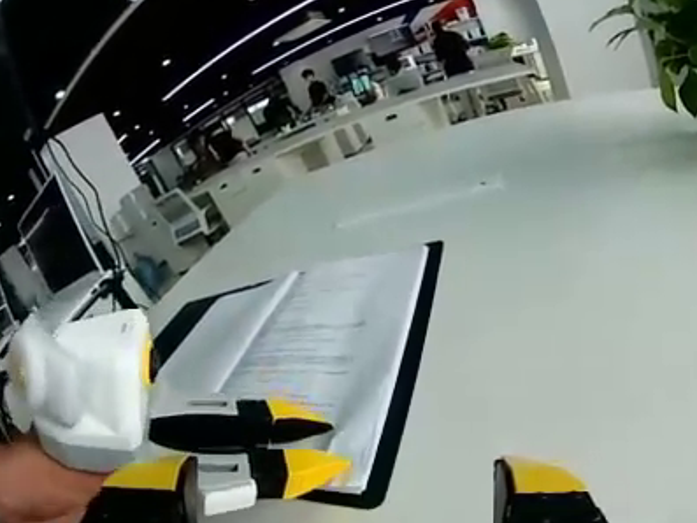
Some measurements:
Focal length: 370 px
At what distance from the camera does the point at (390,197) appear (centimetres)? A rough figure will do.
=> 66
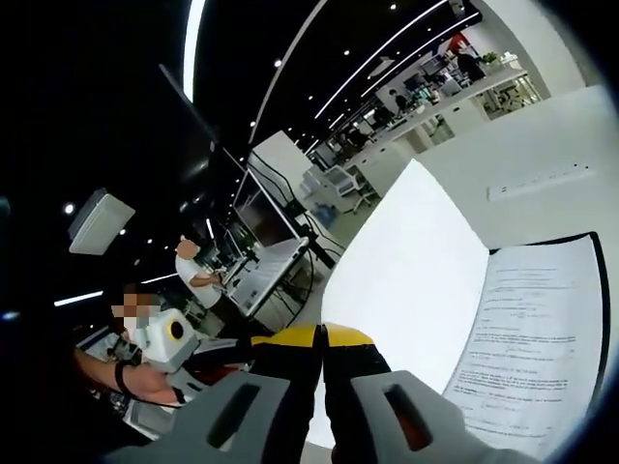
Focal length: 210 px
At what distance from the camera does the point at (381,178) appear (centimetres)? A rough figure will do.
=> 266
